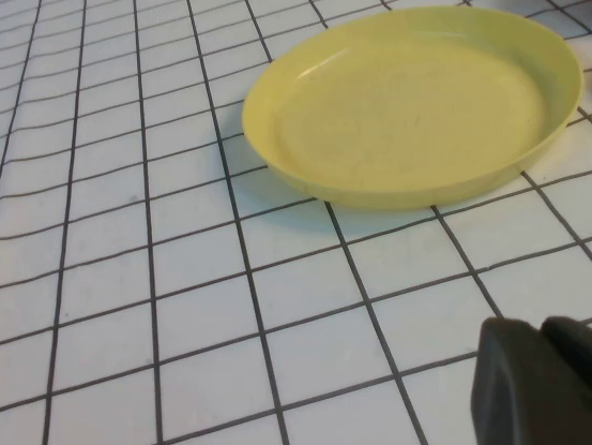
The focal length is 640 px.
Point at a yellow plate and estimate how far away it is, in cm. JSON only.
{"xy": [416, 107], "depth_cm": 38.0}
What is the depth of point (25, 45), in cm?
58.2
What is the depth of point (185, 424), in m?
0.26
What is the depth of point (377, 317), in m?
0.28
